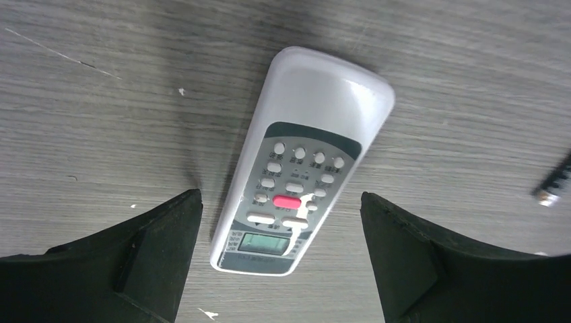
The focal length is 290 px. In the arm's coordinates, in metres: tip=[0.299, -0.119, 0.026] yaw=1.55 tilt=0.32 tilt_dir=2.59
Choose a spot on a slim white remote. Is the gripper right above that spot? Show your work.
Slim white remote: pixel (326, 102)
Where the gripper would land: (279, 197)
Error right in the picture ≈ 0.019 m
Error up in the picture ≈ 0.053 m
Picture right, in the arm's axes = (cos(yaw), sin(yaw)) = (cos(1.55), sin(1.55)) = (0.021, 1.000)
Picture up, in the arm's axes = (-sin(yaw), cos(yaw)) = (-1.000, 0.021)
Move = error right * picture right + error up * picture up = 0.019 * (0.021, 1.000) + 0.053 * (-1.000, 0.021) = (-0.053, 0.020) m
New position = tip + move = (0.299, -0.119) + (-0.053, 0.020) = (0.246, -0.099) m
Distance to move = sqrt((-0.053)^2 + 0.020^2) = 0.057 m
Lined up (within 0.02 m)? 0.057 >= 0.02, so no
